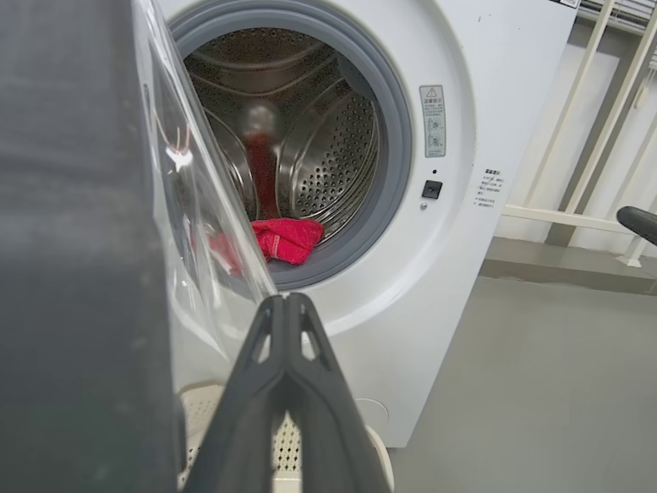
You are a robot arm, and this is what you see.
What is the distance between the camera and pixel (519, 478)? 722mm
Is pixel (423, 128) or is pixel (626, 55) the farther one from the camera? pixel (626, 55)
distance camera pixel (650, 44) 1110mm
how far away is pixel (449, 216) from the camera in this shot 512mm
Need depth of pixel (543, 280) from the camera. 1427mm
